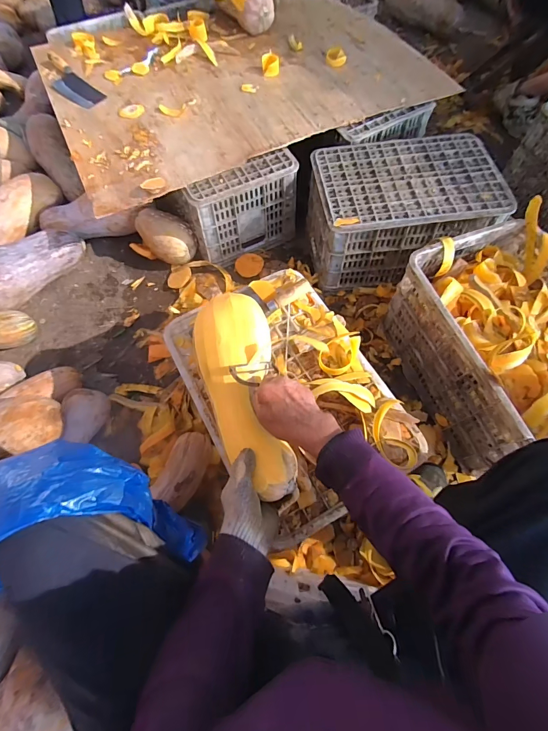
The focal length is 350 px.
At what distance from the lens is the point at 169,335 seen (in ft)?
2.442

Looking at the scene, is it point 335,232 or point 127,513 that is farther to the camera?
point 335,232

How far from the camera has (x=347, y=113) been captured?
104.7 centimetres

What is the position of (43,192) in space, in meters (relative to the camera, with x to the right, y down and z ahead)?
(-0.772, -0.581, 1.165)

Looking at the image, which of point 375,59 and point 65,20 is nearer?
point 375,59

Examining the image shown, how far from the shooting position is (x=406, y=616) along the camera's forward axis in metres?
0.418

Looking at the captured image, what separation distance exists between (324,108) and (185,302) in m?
0.729

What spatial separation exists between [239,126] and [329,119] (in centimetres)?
27.0

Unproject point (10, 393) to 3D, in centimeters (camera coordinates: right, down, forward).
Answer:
(-66.3, 7.0, 87.6)

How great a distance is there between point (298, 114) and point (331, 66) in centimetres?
29.4

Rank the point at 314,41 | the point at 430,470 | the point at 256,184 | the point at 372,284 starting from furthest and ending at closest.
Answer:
the point at 314,41
the point at 372,284
the point at 256,184
the point at 430,470

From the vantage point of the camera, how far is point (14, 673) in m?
0.538

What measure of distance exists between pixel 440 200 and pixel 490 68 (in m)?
1.097

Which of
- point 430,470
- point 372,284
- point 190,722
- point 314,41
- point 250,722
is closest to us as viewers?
point 250,722

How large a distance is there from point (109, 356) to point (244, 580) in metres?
0.822

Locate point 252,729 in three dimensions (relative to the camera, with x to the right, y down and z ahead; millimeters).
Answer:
(-17, 283, 271)

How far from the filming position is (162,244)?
109.2 centimetres

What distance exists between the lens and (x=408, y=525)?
355 mm

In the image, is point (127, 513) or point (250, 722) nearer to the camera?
point (250, 722)

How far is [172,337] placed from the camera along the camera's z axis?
0.741 metres

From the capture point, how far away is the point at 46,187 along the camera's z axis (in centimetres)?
117.3

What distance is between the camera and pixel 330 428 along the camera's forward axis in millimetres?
454

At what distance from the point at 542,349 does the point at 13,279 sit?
4.554 feet
